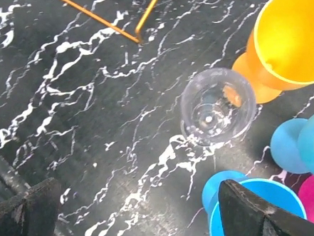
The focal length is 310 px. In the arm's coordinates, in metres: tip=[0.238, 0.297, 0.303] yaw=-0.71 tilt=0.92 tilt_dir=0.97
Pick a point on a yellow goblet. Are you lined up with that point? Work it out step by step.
Yellow goblet: at (304, 34)
Going straight down, the gripper lands at: (174, 169)
Offset right in the picture ≈ 0.141 m
Offset up in the picture ≈ 0.140 m
Picture right, in the arm's axes = (cos(yaw), sin(yaw)) = (cos(-0.71), sin(-0.71)) = (0.758, -0.652)
Picture up, in the arm's axes = (-sin(yaw), cos(yaw)) = (0.652, 0.758)
Move = offset right × picture right + offset up × picture up = 0.141 × (0.758, -0.652) + 0.140 × (0.652, 0.758) = (0.198, 0.014) m
Goal = tip + move = (0.238, 0.297) + (0.198, 0.014) = (0.436, 0.311) m
Distance to move = √(0.198² + 0.014²) = 0.198 m
Lined up (within 0.02 m)? 0.198 ≥ 0.02, so no
